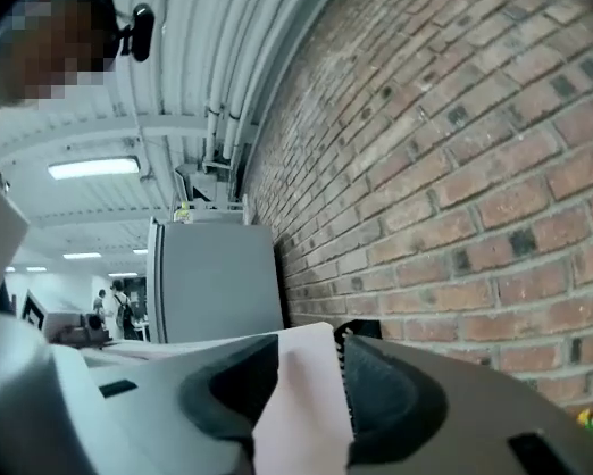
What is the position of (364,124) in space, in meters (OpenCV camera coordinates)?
(0.174, -0.307, 0.399)

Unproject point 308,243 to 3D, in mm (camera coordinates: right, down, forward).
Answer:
(46, 24, 659)

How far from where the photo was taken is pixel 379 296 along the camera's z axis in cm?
35.7

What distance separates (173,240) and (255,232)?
35.8 cm

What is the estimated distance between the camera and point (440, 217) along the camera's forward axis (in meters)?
0.24

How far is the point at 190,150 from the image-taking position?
1.79 metres

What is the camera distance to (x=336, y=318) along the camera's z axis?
493mm

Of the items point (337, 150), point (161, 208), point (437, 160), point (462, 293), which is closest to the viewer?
point (462, 293)

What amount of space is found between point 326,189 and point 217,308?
0.61m

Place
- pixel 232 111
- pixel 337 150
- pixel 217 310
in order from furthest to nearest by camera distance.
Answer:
pixel 232 111, pixel 217 310, pixel 337 150

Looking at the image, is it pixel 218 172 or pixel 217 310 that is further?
pixel 218 172

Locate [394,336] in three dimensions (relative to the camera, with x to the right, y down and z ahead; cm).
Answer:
(21.8, 22.0, 30.8)

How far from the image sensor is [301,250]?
0.71 m

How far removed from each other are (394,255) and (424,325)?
15.7 cm

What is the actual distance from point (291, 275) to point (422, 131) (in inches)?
28.20

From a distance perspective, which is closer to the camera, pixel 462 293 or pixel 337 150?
pixel 462 293

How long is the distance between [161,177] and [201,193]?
792 millimetres

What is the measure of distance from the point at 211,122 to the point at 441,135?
1506mm

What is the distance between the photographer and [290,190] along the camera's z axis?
2.665 ft

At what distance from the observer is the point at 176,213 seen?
80.8cm

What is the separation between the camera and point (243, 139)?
1521 millimetres

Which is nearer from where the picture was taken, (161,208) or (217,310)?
(217,310)

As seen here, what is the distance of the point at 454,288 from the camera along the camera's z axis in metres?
0.21
